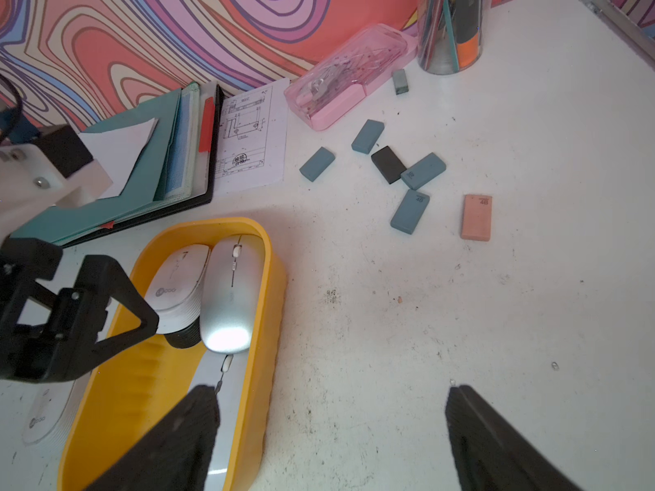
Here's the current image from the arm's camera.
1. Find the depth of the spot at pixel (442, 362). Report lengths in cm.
24.1 cm
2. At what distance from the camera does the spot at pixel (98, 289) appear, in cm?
17.6 cm
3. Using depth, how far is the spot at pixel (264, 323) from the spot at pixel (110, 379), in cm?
16.6 cm
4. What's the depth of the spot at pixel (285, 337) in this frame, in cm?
29.5 cm
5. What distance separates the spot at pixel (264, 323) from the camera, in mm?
247 mm
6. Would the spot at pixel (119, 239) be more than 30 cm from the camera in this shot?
yes
